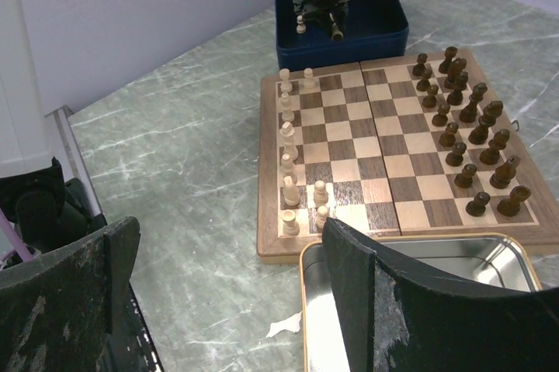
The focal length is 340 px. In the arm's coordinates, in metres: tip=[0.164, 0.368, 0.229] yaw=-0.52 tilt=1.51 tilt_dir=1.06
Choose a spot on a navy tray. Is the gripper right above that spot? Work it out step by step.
Navy tray: at (375, 39)
Going straight down, the gripper lands at: (284, 338)
Offset right in the image ≈ 0.157 m
Offset up in the image ≈ 0.360 m
Image right, in the arm's axes = (cos(yaw), sin(yaw)) = (cos(-0.52), sin(-0.52)) = (0.868, -0.497)
Image up, in the arm's axes = (-sin(yaw), cos(yaw)) = (0.497, 0.868)
Move = offset right · image right + offset up · image up = 0.157 · (0.868, -0.497) + 0.360 · (0.497, 0.868) = (0.315, 0.234) m
Goal = tip + move = (0.164, 0.368) + (0.315, 0.234) = (0.479, 0.602) m
Distance to move = √(0.315² + 0.234²) = 0.392 m
Lined up (within 0.02 m)? 0.392 ≥ 0.02, so no
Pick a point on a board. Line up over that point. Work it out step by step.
Board: at (373, 151)
Going straight down, the gripper lands at: (284, 338)
Offset right in the image ≈ 0.119 m
Offset up in the image ≈ 0.190 m
Image right, in the arm's axes = (cos(yaw), sin(yaw)) = (cos(-0.52), sin(-0.52)) = (0.868, -0.497)
Image up, in the arm's axes = (-sin(yaw), cos(yaw)) = (0.497, 0.868)
Move = offset right · image right + offset up · image up = 0.119 · (0.868, -0.497) + 0.190 · (0.497, 0.868) = (0.198, 0.106) m
Goal = tip + move = (0.164, 0.368) + (0.198, 0.106) = (0.362, 0.474) m
Distance to move = √(0.198² + 0.106²) = 0.225 m
Already lined up (within 0.02 m)? 0.225 ≥ 0.02, so no
